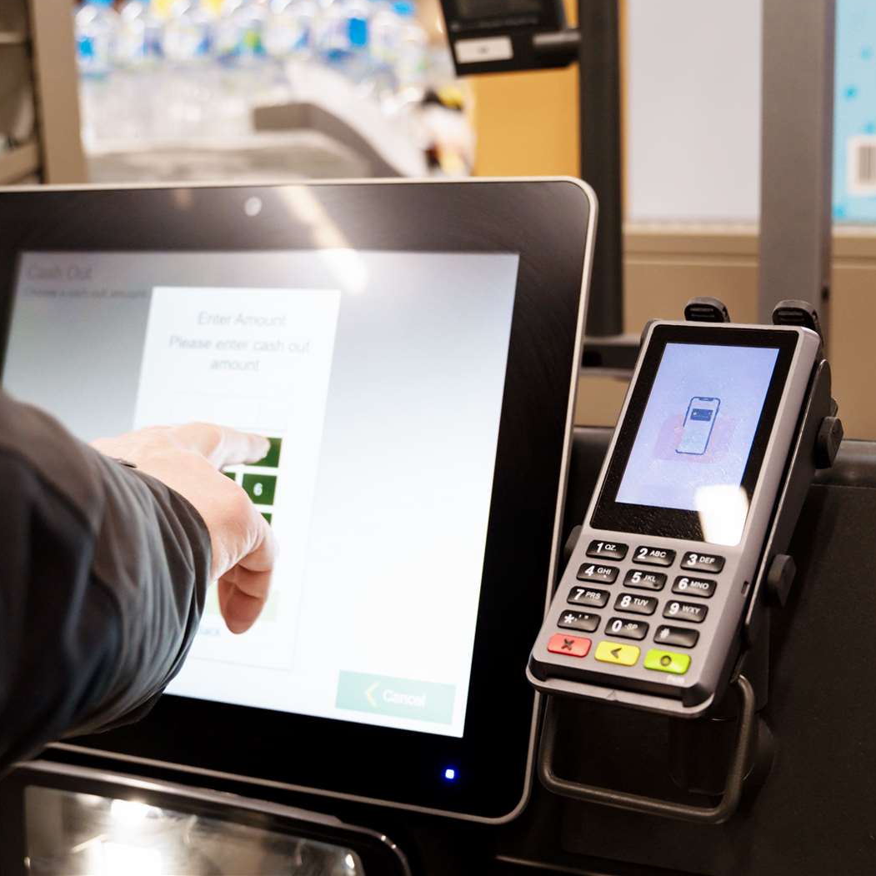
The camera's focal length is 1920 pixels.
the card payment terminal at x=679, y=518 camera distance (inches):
32.5
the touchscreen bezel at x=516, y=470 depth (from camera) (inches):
35.2
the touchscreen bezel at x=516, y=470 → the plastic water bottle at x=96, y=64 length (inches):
61.5
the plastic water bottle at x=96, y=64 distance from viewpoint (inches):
92.1
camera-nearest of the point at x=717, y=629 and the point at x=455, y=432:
point at x=717, y=629
